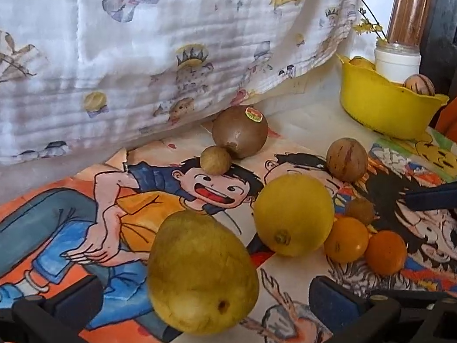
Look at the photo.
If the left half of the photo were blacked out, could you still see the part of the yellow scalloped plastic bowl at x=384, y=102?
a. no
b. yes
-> b. yes
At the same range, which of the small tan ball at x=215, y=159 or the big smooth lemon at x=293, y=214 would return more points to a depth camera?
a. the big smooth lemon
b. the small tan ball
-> a. the big smooth lemon
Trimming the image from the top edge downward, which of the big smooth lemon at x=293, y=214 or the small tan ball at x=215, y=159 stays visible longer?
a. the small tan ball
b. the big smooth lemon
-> b. the big smooth lemon
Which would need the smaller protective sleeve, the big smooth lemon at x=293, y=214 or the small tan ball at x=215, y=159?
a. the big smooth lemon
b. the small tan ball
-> b. the small tan ball
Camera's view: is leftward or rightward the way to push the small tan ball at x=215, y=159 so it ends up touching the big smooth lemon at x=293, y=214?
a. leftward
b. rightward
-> b. rightward
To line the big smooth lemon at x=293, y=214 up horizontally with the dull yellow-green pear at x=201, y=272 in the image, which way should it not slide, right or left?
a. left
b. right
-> b. right
